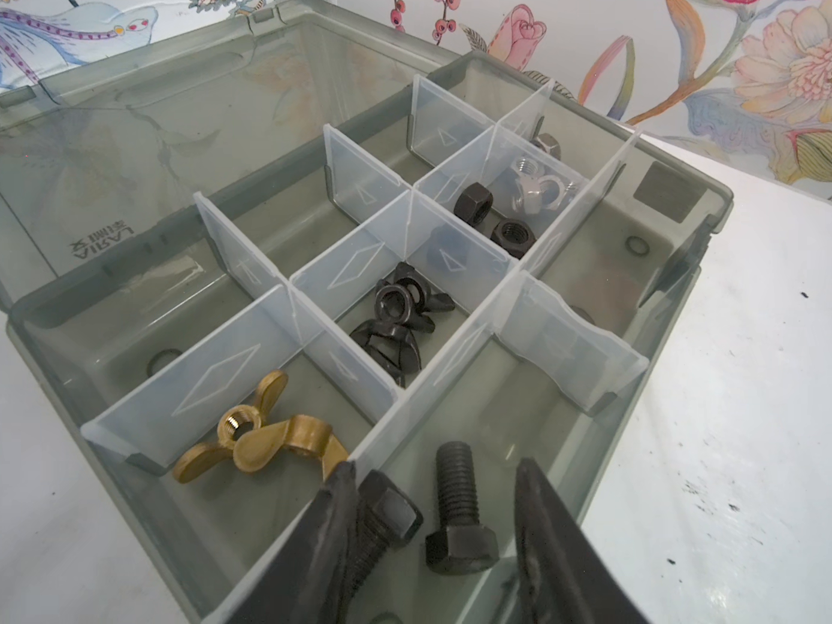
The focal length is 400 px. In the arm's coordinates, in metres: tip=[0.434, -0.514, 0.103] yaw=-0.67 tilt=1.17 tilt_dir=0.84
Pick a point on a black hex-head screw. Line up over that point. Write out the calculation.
Black hex-head screw: at (464, 542)
Spot straight below the gripper: (414, 530)
Gap right in the image: about 0.017 m
Gap up in the image: about -0.003 m
Image right, in the arm's axes = (cos(yaw), sin(yaw)) = (cos(-0.67), sin(-0.67)) = (0.784, -0.621)
Image up, in the arm's axes = (-sin(yaw), cos(yaw)) = (0.621, 0.784)
Move = gap right * image right + gap up * image up = 0.017 * (0.784, -0.621) + (-0.003) * (0.621, 0.784) = (0.011, -0.013) m
Goal = tip + move = (0.434, -0.514) + (0.011, -0.013) = (0.445, -0.527) m
Distance to move = sqrt(0.011^2 + (-0.013)^2) = 0.017 m
Lined up already (within 0.02 m)? 0.017 < 0.02, so yes
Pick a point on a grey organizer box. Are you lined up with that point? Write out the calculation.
Grey organizer box: at (173, 238)
Spot straight below the gripper: (414, 530)
Gap right in the image: about -0.114 m
Gap up in the image: about 0.101 m
Image right, in the arm's axes = (cos(yaw), sin(yaw)) = (cos(-0.67), sin(-0.67)) = (0.784, -0.621)
Image up, in the arm's axes = (-sin(yaw), cos(yaw)) = (0.621, 0.784)
Move = gap right * image right + gap up * image up = -0.114 * (0.784, -0.621) + 0.101 * (0.621, 0.784) = (-0.027, 0.150) m
Goal = tip + move = (0.434, -0.514) + (-0.027, 0.150) = (0.407, -0.364) m
Distance to move = sqrt((-0.027)^2 + 0.150^2) = 0.152 m
Lined up (within 0.02 m)? 0.152 >= 0.02, so no
